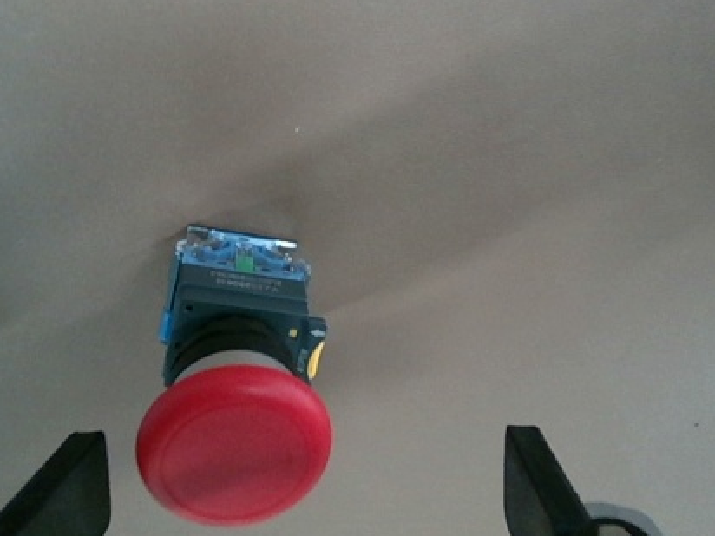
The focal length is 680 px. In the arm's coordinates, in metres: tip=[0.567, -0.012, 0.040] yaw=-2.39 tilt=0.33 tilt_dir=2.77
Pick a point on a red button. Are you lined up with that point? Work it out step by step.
Red button: at (235, 434)
Going straight down, the gripper lands at: (294, 330)
Offset right in the picture ≈ -0.016 m
Offset up in the picture ≈ 0.028 m, ignoring height (the point only appears below the landing spot because of the viewpoint)
Picture right, in the arm's axes = (cos(yaw), sin(yaw)) = (cos(-2.39), sin(-2.39)) = (-0.731, -0.683)
Picture up, in the arm's axes = (-sin(yaw), cos(yaw)) = (0.683, -0.731)
Move = offset right × picture right + offset up × picture up = -0.016 × (-0.731, -0.683) + 0.028 × (0.683, -0.731) = (0.031, -0.010) m
Goal = tip + move = (0.567, -0.012) + (0.031, -0.010) = (0.598, -0.022) m
Length of the move = √(0.031² + (-0.010)²) = 0.033 m
Lined up (within 0.02 m)? 0.033 ≥ 0.02, so no
